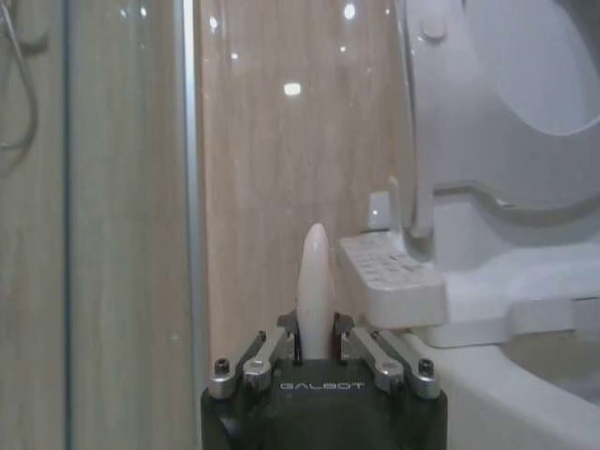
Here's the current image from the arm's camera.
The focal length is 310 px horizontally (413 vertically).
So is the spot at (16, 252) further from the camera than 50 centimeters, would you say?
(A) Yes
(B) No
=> A
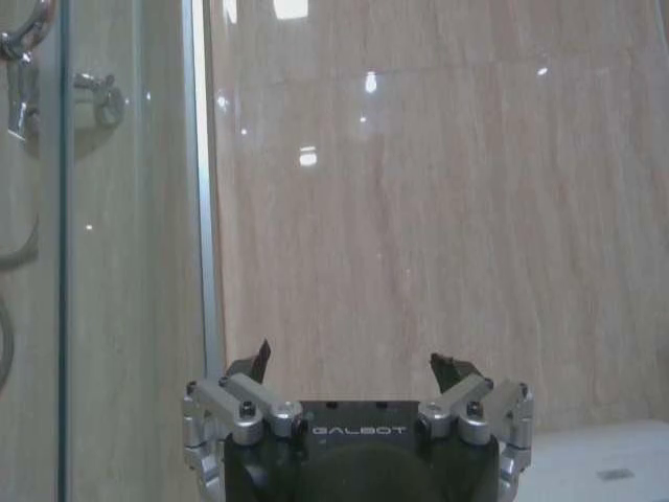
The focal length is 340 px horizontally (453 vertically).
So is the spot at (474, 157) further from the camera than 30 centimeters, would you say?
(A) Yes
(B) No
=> A
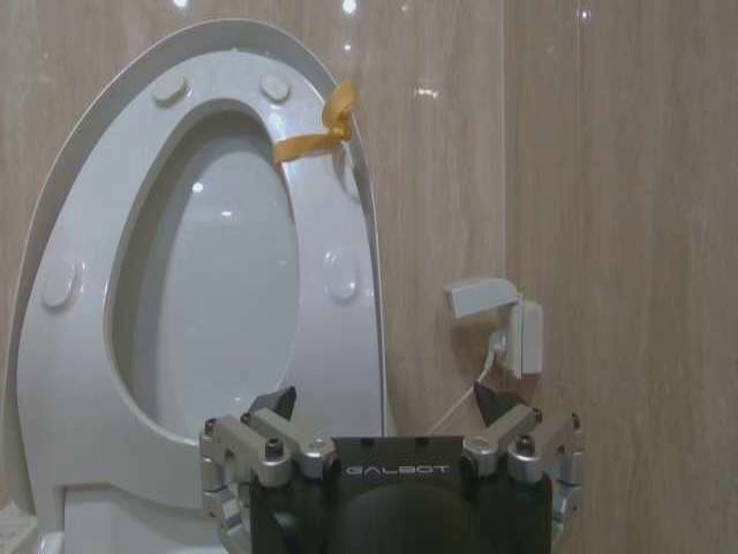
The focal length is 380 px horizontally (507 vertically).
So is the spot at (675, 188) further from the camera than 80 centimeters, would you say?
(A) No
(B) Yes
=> A
